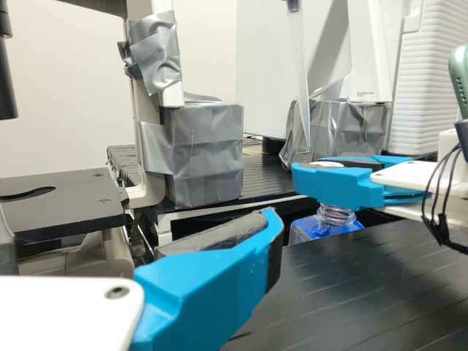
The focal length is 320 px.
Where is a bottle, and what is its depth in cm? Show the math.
Position in the image: (332, 219)
Opposite edges: (290, 227), (354, 213)
Size in the image = √((354 - 290)² + (227 - 213)²) = 66 px
Actual size ≈ 7.2 cm
Depth = focal length · actual size / size in the image = 320 · 7.2 / 66 = 34.9 cm
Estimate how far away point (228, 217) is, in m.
0.40
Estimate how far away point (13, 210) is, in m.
0.29
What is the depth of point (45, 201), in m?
0.32
